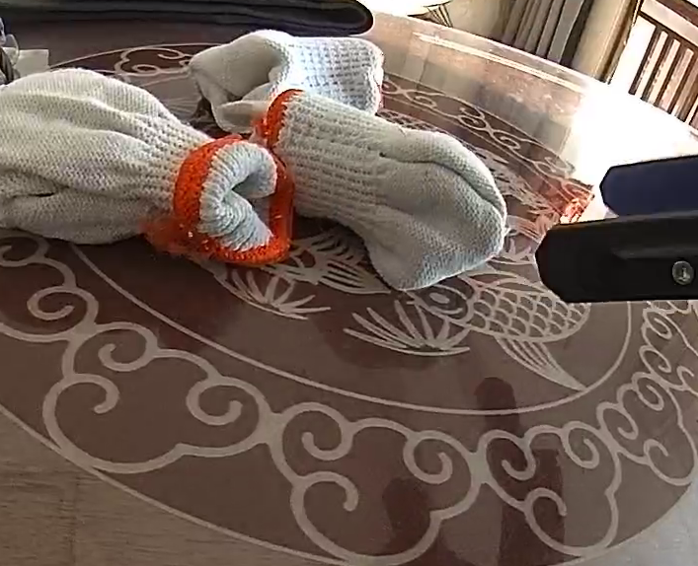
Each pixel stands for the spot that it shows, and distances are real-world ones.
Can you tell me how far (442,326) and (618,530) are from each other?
3.38 inches

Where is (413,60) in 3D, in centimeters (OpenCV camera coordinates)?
(5.6, -16.8, 44.0)

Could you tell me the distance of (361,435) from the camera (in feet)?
0.509

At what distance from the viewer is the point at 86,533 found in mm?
111

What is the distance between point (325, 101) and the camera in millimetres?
209

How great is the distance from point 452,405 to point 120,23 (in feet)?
1.086

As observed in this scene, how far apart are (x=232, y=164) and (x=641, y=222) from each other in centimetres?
10.9

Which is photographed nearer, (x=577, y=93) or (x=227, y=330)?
(x=227, y=330)

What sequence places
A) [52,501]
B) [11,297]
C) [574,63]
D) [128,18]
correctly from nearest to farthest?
[52,501] → [11,297] → [128,18] → [574,63]

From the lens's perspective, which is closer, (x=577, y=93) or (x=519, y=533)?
(x=519, y=533)

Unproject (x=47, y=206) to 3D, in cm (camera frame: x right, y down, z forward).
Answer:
(-8.5, -2.5, 16.1)

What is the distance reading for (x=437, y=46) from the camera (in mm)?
500

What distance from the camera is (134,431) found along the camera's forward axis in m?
0.135

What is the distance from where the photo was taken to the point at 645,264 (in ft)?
0.409

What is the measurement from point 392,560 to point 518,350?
9.8 centimetres

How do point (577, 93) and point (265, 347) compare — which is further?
point (577, 93)

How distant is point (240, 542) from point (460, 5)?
2.747 metres

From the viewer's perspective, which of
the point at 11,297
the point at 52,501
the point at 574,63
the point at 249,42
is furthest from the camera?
the point at 574,63

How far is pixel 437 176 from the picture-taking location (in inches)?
7.66

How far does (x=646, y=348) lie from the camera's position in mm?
240

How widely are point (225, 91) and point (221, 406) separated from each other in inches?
6.03

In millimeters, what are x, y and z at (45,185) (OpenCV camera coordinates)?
(-84, -31, 158)

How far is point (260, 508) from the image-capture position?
130 mm
